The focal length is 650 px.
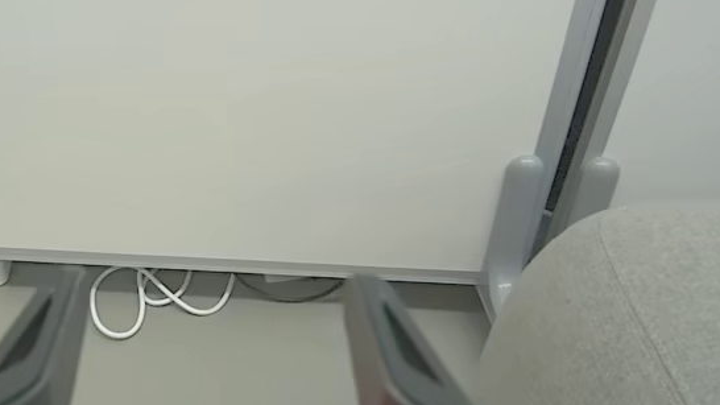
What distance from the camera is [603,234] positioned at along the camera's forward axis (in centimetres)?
47.3

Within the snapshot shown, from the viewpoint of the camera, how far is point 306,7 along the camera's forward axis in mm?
680

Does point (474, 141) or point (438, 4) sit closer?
point (438, 4)

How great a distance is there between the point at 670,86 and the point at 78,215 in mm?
692

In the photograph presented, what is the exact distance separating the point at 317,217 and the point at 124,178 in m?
0.244

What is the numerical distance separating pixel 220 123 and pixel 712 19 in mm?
507

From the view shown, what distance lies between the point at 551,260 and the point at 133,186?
1.645 ft

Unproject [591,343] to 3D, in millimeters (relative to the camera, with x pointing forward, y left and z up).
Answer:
(397, -130, -82)

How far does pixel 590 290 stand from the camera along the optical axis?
43.1 centimetres

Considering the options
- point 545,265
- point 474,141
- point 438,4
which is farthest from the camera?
point 474,141

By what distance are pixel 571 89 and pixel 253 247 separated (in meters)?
0.403

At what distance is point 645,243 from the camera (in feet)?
1.458

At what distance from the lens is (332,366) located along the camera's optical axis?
79.3 cm

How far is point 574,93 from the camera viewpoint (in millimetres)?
752

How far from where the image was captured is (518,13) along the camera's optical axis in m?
0.703

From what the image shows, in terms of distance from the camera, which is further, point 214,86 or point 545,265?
point 214,86

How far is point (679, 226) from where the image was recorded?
0.456m

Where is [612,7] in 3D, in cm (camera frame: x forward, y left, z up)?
(71.2, -24.3, 19.1)

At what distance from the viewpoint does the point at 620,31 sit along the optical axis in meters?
0.720

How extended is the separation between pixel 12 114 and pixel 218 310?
0.368 m

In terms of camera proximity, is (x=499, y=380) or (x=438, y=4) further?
(x=438, y=4)

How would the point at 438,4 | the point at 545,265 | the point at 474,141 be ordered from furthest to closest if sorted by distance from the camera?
the point at 474,141
the point at 438,4
the point at 545,265

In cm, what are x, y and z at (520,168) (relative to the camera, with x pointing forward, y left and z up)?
(78.5, -17.5, 3.7)
